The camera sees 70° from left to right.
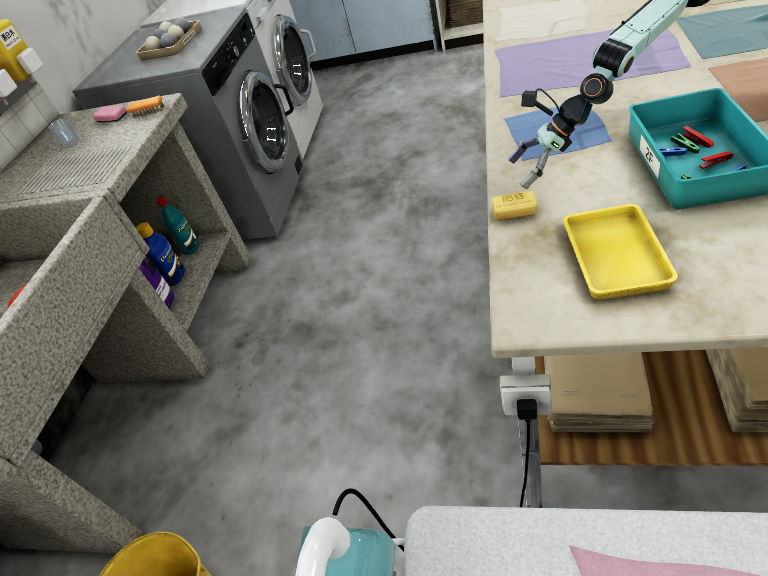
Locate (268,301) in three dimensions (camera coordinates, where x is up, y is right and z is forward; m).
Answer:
(-0.057, -0.490, 2.343)

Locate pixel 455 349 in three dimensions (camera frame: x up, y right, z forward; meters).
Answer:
(-0.217, 0.252, 1.947)

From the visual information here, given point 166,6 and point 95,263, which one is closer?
point 95,263

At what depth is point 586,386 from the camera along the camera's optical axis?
4.348 feet

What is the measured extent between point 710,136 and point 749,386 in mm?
538

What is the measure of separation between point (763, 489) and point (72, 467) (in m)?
2.16

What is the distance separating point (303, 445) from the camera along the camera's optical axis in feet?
5.95

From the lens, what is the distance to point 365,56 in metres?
3.83

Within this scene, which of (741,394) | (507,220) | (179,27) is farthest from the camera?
(179,27)

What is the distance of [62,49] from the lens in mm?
2223

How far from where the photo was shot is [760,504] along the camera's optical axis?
1.40m

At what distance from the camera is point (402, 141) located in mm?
3003

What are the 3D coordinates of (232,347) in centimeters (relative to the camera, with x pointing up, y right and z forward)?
(-23.7, -60.4, 220.1)

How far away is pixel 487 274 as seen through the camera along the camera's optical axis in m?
2.17

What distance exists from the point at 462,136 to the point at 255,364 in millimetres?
1622

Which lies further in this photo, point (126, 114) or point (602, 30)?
point (126, 114)

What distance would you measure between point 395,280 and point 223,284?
806 mm

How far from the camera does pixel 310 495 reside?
168.5cm

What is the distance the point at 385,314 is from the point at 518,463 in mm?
773

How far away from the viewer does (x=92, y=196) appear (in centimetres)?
159.1

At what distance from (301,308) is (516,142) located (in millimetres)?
1245

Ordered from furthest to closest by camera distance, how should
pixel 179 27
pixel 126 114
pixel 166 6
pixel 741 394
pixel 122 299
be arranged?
pixel 166 6 → pixel 179 27 → pixel 126 114 → pixel 122 299 → pixel 741 394

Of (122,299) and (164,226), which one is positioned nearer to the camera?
(122,299)
